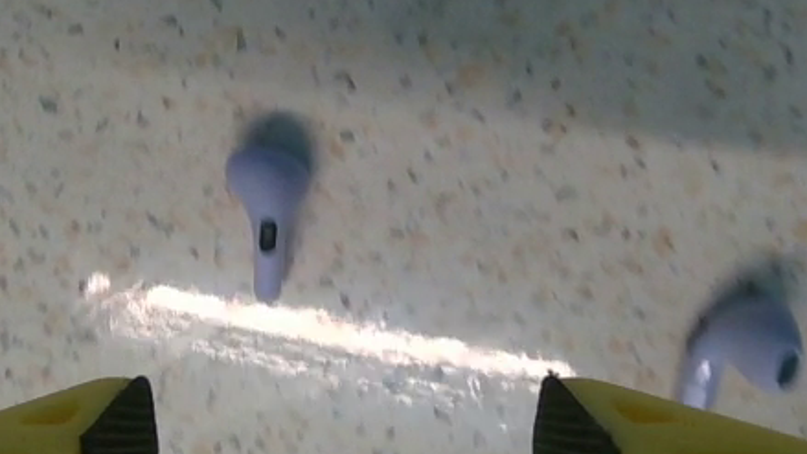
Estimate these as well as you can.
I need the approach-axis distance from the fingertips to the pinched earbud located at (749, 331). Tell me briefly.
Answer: 2.9 cm along the approach axis.
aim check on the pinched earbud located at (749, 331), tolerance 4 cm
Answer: no
